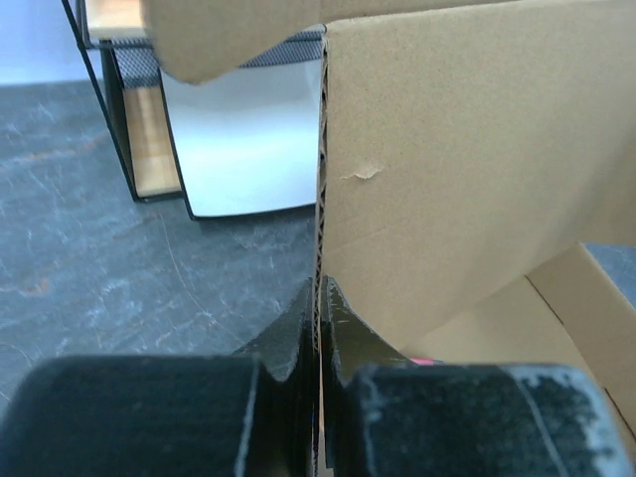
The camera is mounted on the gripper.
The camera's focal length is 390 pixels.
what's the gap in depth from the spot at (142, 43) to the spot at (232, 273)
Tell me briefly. Roughly 9.1 centimeters farther from the camera.
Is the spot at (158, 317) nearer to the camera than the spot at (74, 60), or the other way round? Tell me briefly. The spot at (158, 317), it seems.
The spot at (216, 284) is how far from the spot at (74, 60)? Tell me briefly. I'd say 33.0 centimeters.
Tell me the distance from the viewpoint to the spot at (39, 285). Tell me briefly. About 31.4 centimeters from the camera.
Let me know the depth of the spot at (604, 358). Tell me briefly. Approximately 32.4 centimeters.
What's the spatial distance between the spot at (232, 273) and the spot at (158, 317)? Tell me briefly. Looks like 7.0 centimeters.
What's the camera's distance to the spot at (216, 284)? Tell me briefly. About 34.0 centimeters from the camera.
